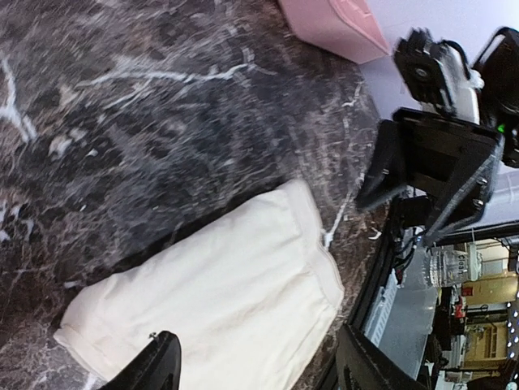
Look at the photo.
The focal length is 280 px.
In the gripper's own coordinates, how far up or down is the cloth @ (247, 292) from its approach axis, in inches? 2.7 inches down.
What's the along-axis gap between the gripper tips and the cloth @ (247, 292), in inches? Approximately 4.0 inches.
